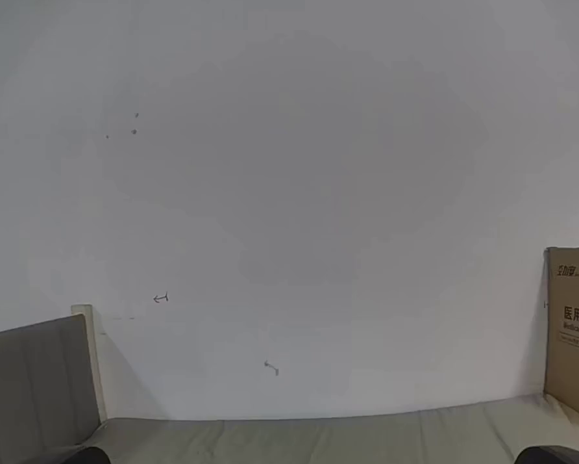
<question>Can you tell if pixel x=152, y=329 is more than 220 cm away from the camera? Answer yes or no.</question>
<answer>No.</answer>
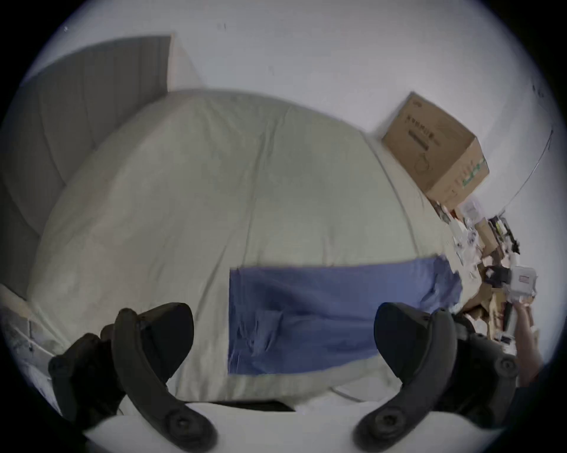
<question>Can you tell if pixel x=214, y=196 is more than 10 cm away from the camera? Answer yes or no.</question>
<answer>Yes.</answer>
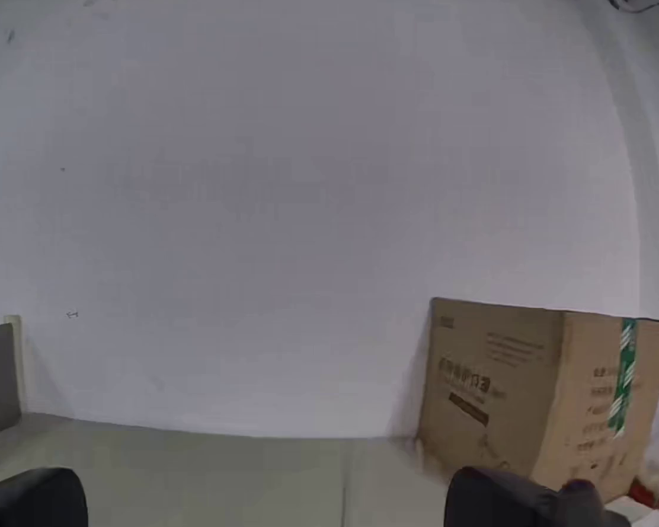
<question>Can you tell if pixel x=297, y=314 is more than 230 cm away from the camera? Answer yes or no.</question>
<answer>No.</answer>
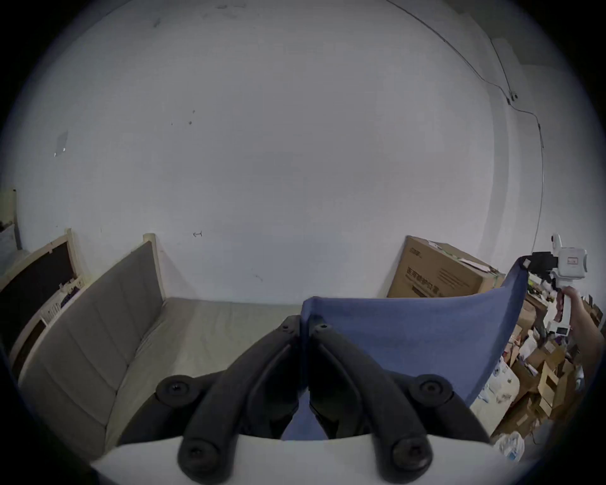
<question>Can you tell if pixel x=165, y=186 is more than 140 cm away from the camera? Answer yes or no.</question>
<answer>No.</answer>
